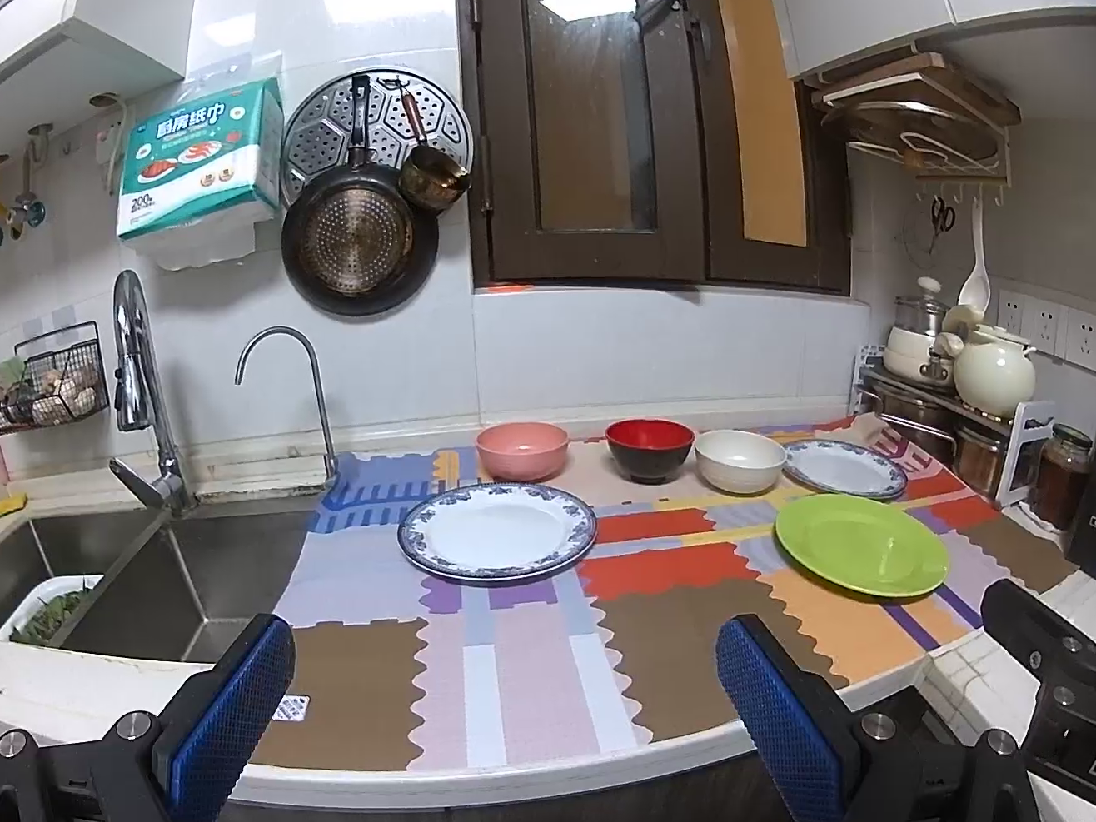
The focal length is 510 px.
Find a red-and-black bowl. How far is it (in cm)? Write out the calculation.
Position in the image: (652, 460)
Opposite edges: (610, 451), (689, 451)
Apparent size = 689 - 610 = 79 px
Actual size ≈ 10.0 cm
Distance from the camera = focal length · actual size / apparent size = 510 · 10.0 / 79 = 64.6 cm
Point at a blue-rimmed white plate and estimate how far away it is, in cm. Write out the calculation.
Position in the image: (509, 531)
Opposite edges: (398, 533), (595, 533)
Apparent size = 595 - 398 = 197 px
Actual size ≈ 20.9 cm
Distance from the camera = focal length · actual size / apparent size = 510 · 20.9 / 197 = 54.1 cm
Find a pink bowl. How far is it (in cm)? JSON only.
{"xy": [522, 437], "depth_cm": 73.5}
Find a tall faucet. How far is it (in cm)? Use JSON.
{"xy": [138, 400], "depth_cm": 43.9}
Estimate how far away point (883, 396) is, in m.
0.710
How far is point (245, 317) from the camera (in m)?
0.672
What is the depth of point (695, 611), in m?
0.411
